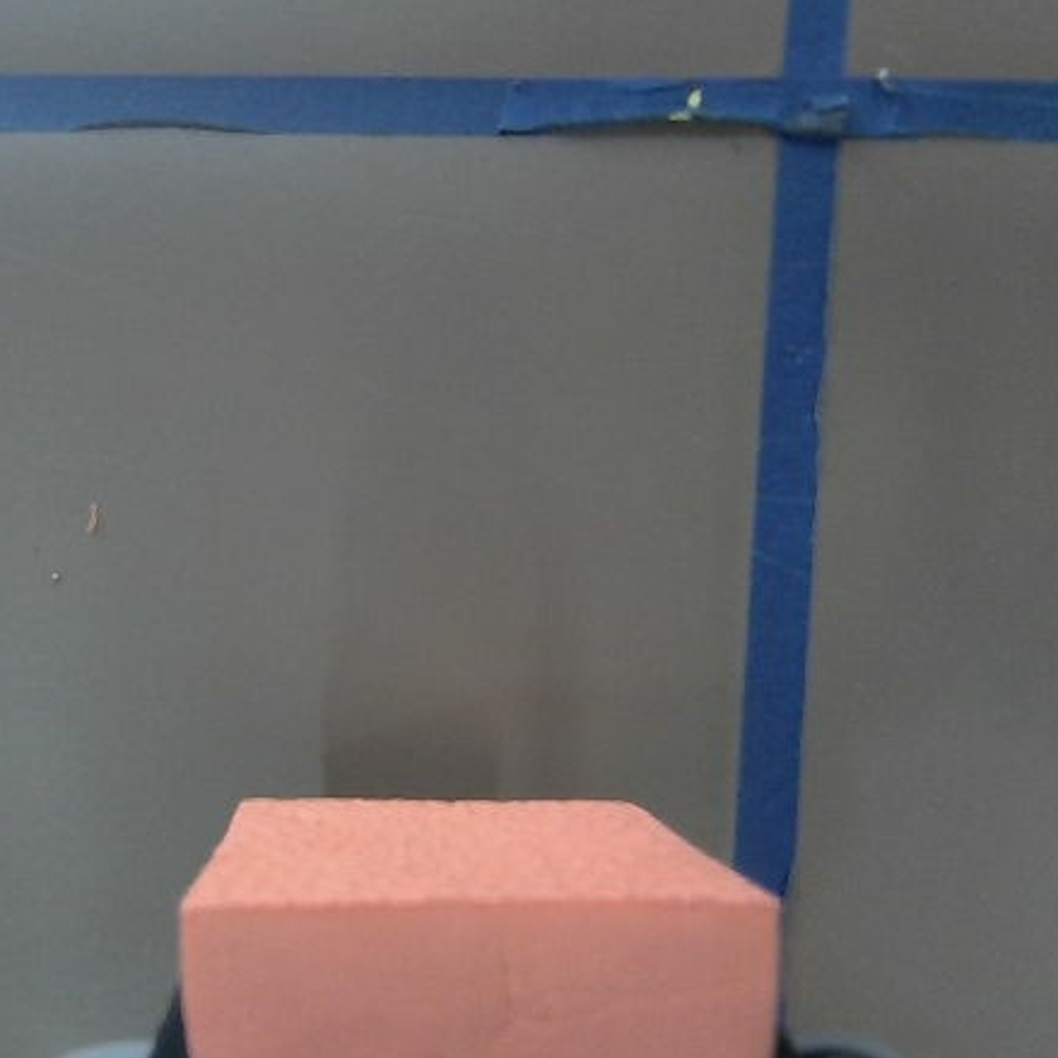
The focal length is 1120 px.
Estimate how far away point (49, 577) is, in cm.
19.4
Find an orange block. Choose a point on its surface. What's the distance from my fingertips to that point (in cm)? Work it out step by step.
Where the fingertips would meet: at (447, 972), depth ≈ 16.0 cm
Orange block: at (415, 974), depth ≈ 11.0 cm
Ahead = object depth − fingertip depth = 11.0 − 16.0 = -5.0 cm
Right of the fingertips ≈ -0.7 cm
Down from the fingertips ≈ -1.8 cm
Total distance = √(ahead² + right² + down²) = √((-5.0)² + (-0.7)² + (-1.8)²) = 5.4 cm
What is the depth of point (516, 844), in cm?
13.5
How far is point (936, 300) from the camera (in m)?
0.180
